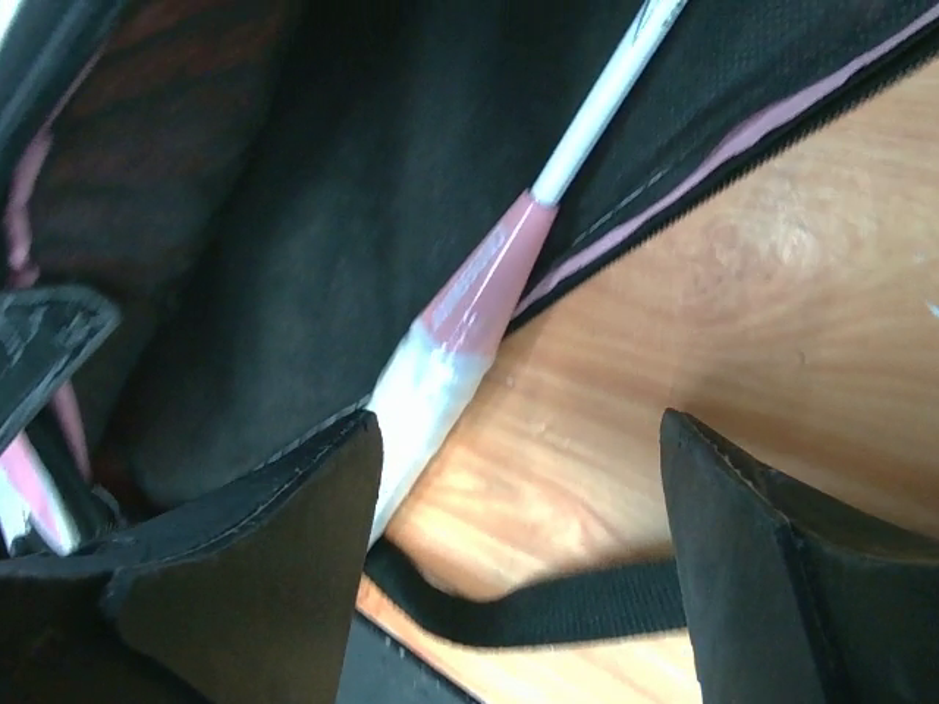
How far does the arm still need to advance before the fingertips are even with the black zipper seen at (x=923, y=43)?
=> Approx. 3.1 cm
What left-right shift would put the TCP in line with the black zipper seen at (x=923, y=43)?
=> 7.7 cm right
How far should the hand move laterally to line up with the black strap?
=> 3.1 cm right
